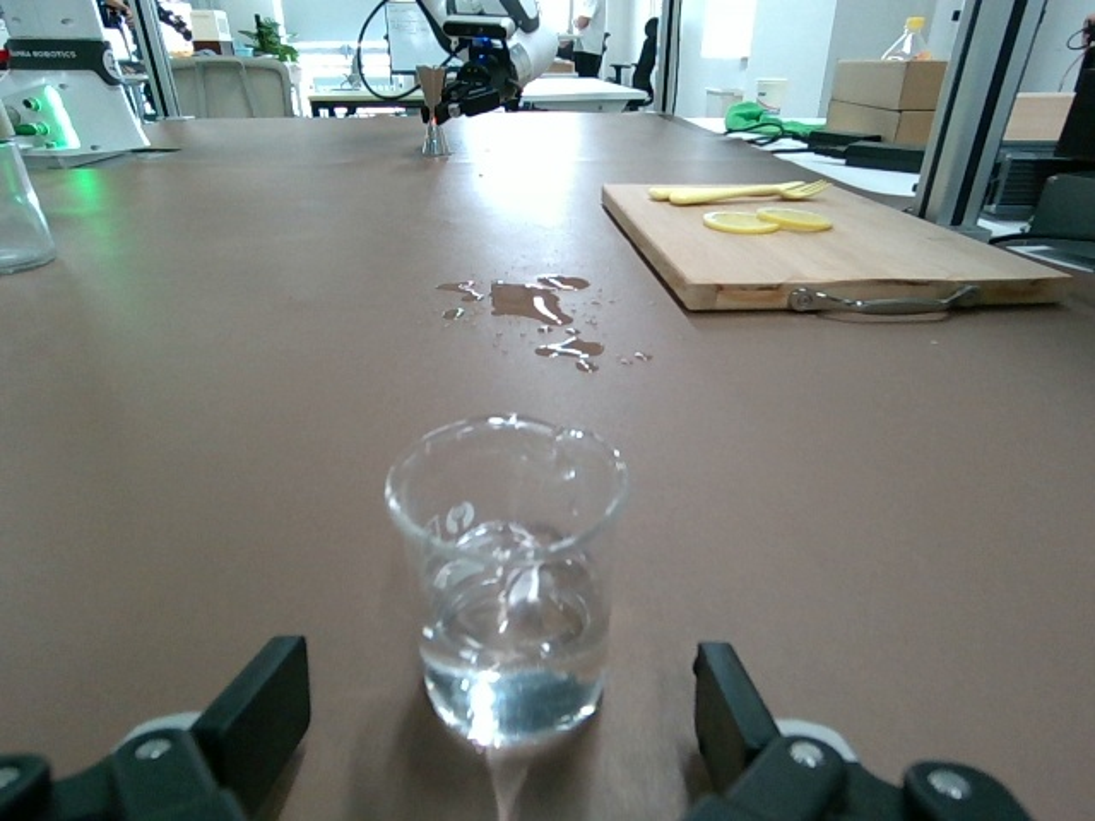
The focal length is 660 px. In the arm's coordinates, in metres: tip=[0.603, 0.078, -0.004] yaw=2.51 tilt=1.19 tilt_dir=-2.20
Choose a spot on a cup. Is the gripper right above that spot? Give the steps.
Cup: pixel (509, 573)
Going straight down, the gripper lands at: (508, 656)
Offset right in the picture ≈ -0.002 m
Offset up in the picture ≈ 0.031 m
Picture right, in the arm's axes = (cos(yaw), sin(yaw)) = (cos(2.51), sin(2.51)) = (-0.807, 0.590)
Picture up, in the arm's axes = (-sin(yaw), cos(yaw)) = (-0.590, -0.807)
Move = offset right × picture right + offset up × picture up = -0.002 × (-0.807, 0.590) + 0.031 × (-0.590, -0.807) = (-0.017, -0.026) m
Target = tip + move = (0.603, 0.078) + (-0.017, -0.026) = (0.586, 0.052) m
Length of the move = √((-0.017)² + (-0.026)²) = 0.031 m
Lined up (within 0.02 m)? 0.031 ≥ 0.02, so no
